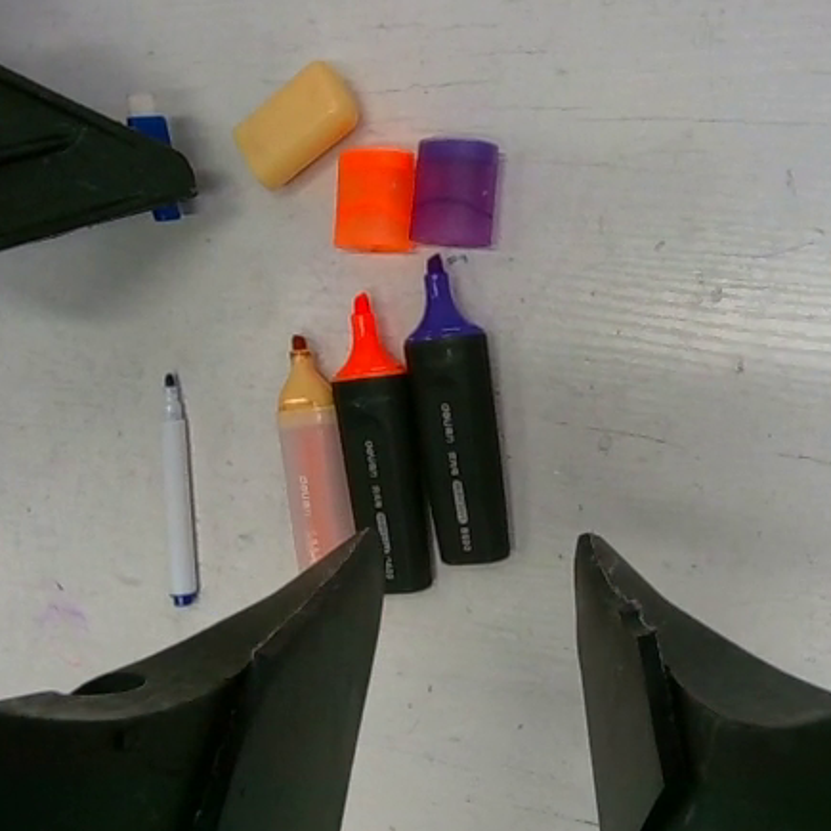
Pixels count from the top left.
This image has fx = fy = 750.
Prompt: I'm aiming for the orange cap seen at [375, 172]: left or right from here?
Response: left

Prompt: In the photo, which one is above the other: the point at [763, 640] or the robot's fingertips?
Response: the robot's fingertips

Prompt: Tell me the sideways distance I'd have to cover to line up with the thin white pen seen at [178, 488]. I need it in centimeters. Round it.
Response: left 12

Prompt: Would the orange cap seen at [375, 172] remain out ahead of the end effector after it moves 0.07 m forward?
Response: yes

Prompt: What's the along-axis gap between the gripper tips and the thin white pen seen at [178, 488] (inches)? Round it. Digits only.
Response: 4

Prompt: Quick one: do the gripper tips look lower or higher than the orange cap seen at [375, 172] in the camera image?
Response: lower

